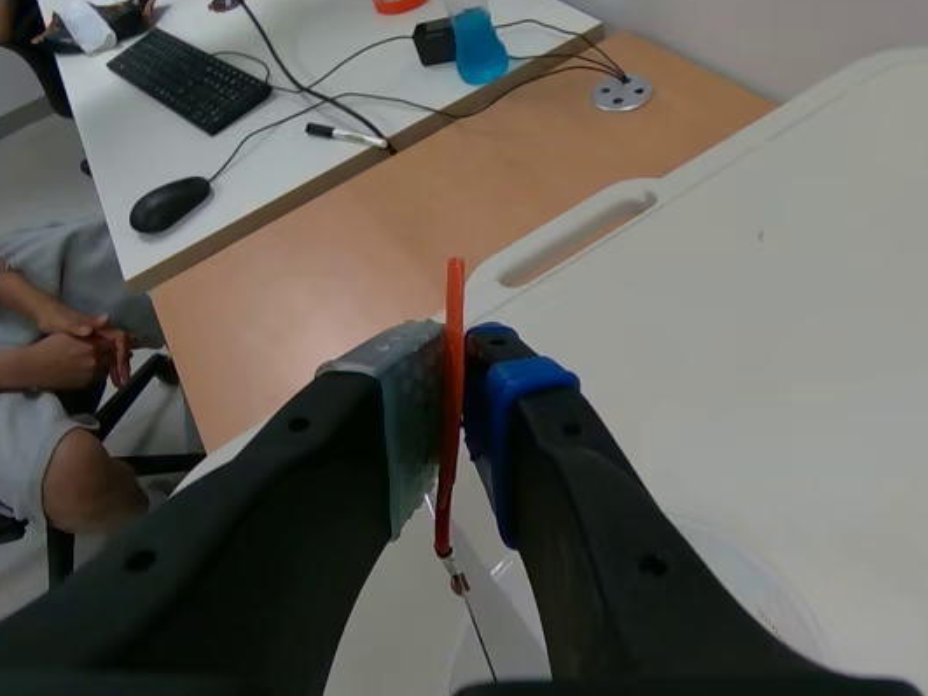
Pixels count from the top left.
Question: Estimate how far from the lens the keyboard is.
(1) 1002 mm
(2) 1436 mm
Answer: 1

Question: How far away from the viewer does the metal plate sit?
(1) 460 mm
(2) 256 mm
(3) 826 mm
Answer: 3

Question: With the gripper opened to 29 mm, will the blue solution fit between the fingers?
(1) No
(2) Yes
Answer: 1

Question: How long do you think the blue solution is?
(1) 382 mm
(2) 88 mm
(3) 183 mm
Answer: 2

